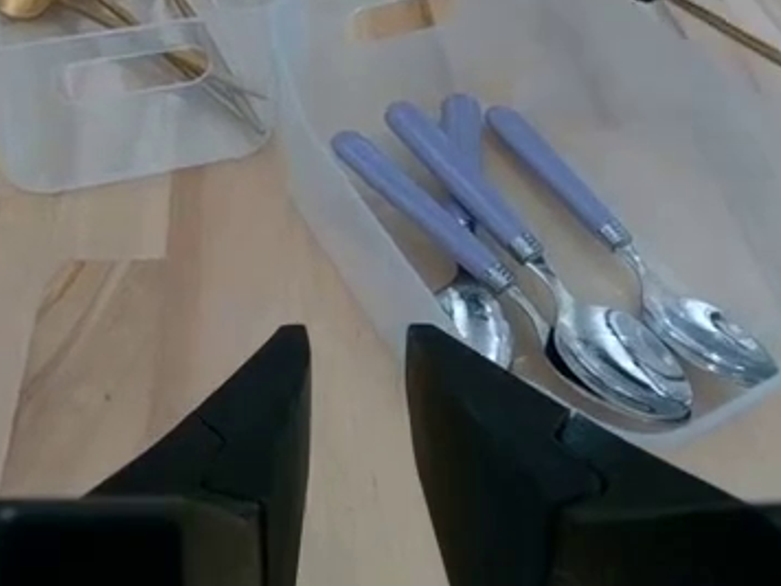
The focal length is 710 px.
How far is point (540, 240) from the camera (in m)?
0.309
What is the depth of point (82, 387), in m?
0.257
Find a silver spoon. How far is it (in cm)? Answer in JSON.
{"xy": [696, 330], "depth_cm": 27.1}
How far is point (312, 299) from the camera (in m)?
0.286
